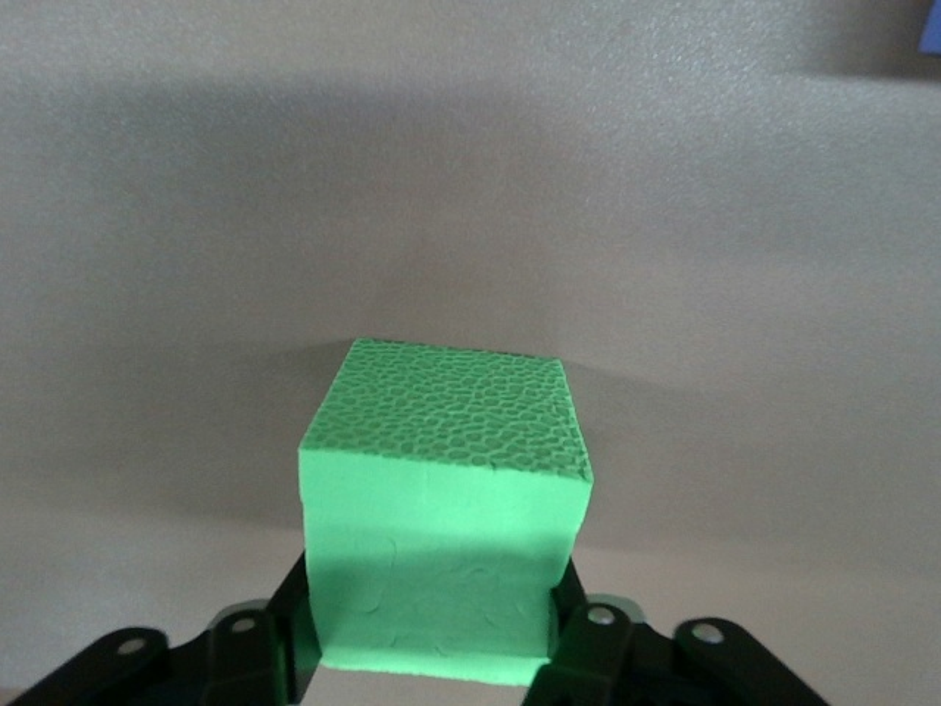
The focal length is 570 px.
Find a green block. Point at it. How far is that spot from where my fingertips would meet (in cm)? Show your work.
Where the fingertips would meet: at (436, 562), depth ≈ 16.4 cm
Green block: at (446, 471), depth ≈ 11.3 cm
Ahead = object depth - fingertip depth = 11.3 - 16.4 = -5.1 cm
Right of the fingertips ≈ 0.5 cm
Down from the fingertips ≈ -3.7 cm
Straight-line distance = √(ahead² + right² + down²) = √((-5.1)² + 0.5² + (-3.7)²) = 6.3 cm
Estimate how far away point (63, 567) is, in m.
0.20
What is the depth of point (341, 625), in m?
0.13
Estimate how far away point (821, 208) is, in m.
0.15
